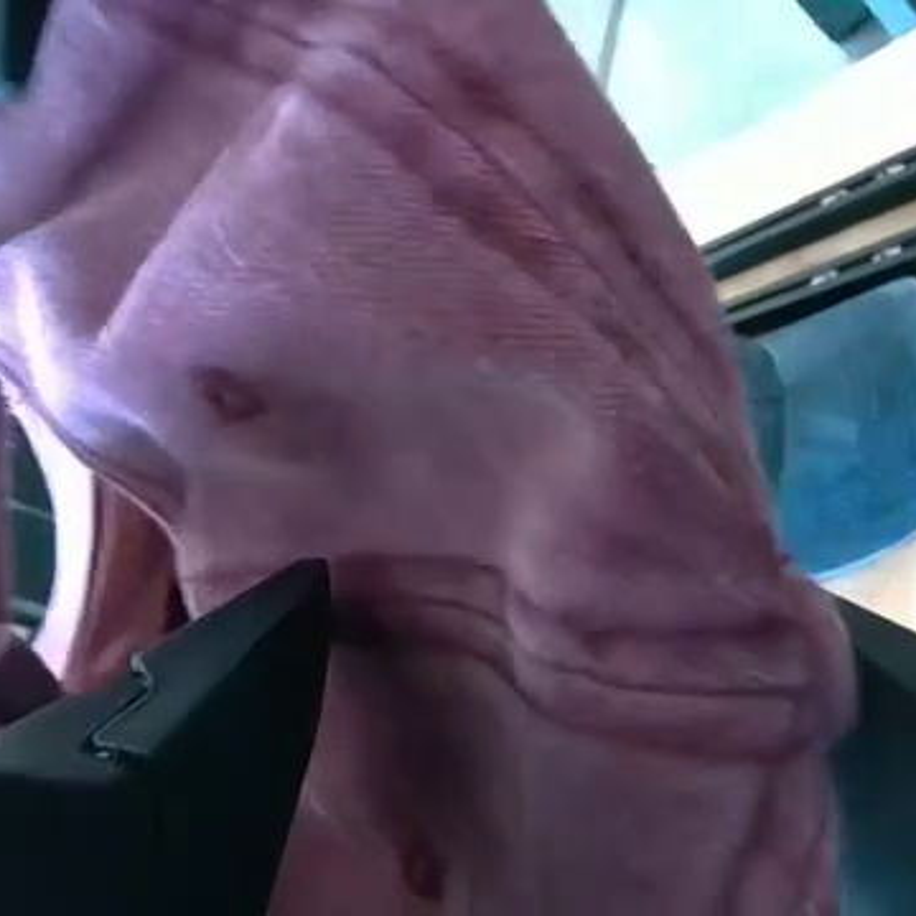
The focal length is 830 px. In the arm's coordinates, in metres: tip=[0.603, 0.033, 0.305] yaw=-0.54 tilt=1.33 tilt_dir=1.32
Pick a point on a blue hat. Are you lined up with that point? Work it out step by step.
Blue hat: pixel (856, 405)
Going straight down, the gripper lands at: (554, 609)
Offset right in the picture ≈ -0.002 m
Offset up in the picture ≈ 0.232 m
Picture right, in the arm's axes = (cos(yaw), sin(yaw)) = (cos(-0.54), sin(-0.54)) = (0.858, -0.514)
Picture up, in the arm's axes = (-sin(yaw), cos(yaw)) = (0.514, 0.858)
Move = offset right · picture right + offset up · picture up = -0.002 · (0.858, -0.514) + 0.232 · (0.514, 0.858) = (0.118, 0.200) m
New position = tip + move = (0.603, 0.033) + (0.118, 0.200) = (0.721, 0.233) m
Length of the move = √(0.118² + 0.200²) = 0.232 m
Lined up (within 0.02 m)? 0.232 ≥ 0.02, so no
